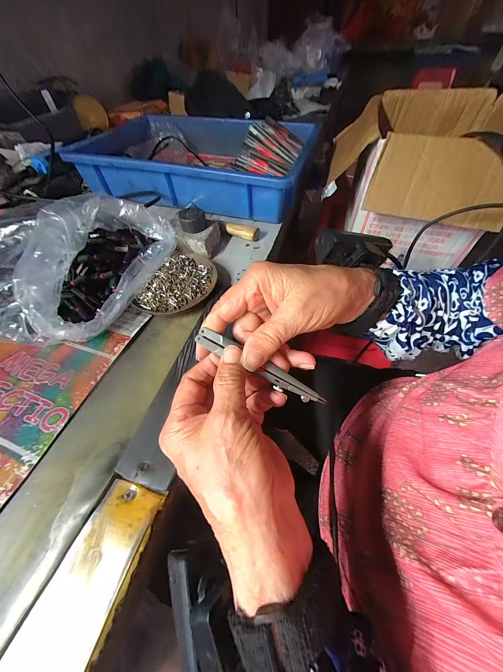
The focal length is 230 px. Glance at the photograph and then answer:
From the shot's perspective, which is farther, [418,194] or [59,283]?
[418,194]

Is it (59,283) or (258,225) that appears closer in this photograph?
(59,283)

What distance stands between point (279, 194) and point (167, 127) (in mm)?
418

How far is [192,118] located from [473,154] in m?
0.57

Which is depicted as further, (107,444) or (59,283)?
(59,283)

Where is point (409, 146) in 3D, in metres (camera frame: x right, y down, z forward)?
(0.232, -0.279, 0.344)

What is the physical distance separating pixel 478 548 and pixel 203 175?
0.48 metres

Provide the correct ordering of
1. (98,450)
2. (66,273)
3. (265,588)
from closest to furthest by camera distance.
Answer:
(265,588) < (98,450) < (66,273)

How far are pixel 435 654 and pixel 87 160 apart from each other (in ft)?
2.25

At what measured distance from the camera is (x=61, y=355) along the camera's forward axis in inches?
10.36

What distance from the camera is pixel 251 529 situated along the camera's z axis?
0.11m

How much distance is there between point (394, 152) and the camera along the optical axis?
35.0 cm

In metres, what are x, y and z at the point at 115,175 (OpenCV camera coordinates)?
(-0.249, -0.293, 0.427)

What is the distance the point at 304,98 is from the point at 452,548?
1401 millimetres

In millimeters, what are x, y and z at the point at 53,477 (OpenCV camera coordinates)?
(-162, 115, 191)

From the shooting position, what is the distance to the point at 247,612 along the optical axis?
106 millimetres

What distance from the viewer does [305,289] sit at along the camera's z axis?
6.57 inches

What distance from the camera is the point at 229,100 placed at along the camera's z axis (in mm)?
893

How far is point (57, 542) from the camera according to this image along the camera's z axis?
16.4 cm

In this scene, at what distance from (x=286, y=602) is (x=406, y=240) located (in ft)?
1.77

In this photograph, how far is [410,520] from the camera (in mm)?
173

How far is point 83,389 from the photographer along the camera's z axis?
0.23 meters

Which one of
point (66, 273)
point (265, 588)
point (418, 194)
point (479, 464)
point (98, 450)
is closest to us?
point (265, 588)
